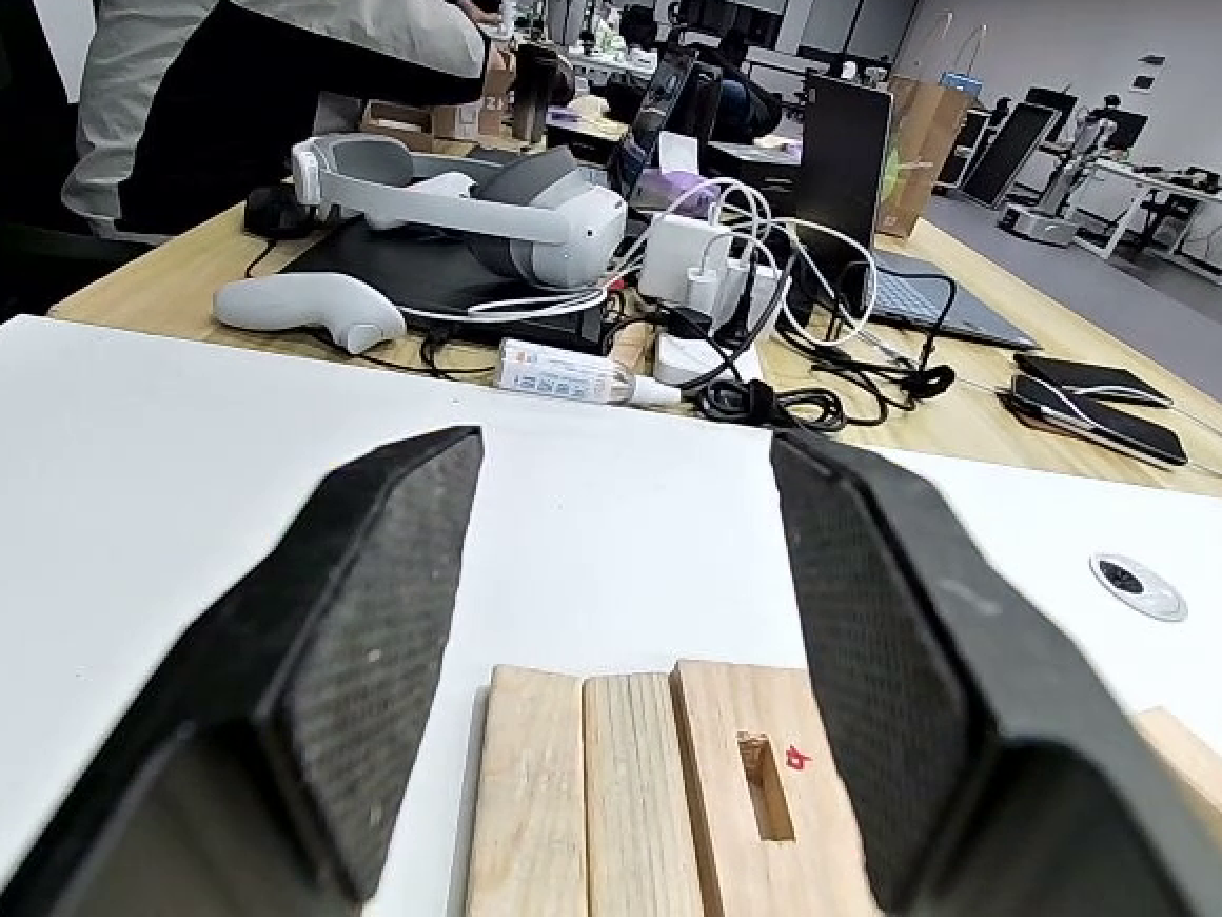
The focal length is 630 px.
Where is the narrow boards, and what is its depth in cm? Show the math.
Position in the image: (590, 789)
Opposite edges: (586, 796), (685, 794)
Apparent span = sqrt((685 - 586)**2 + (796 - 794)**2) = 99 px
True span ~ 3.4 cm
Depth = focal length * true span / apparent span = 630 * 3.4 / 99 = 21.6 cm
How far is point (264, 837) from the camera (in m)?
0.05
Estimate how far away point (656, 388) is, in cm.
48.2
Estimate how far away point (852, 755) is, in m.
0.07
